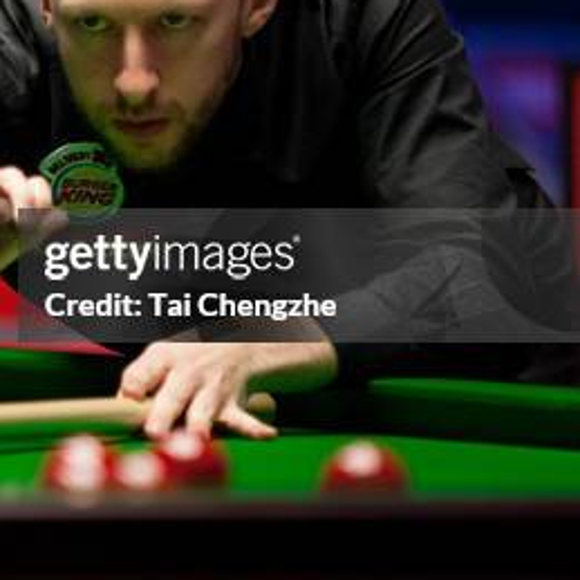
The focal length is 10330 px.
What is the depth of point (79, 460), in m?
6.610
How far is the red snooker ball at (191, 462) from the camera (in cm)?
664.7
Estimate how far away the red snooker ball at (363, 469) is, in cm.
655.2
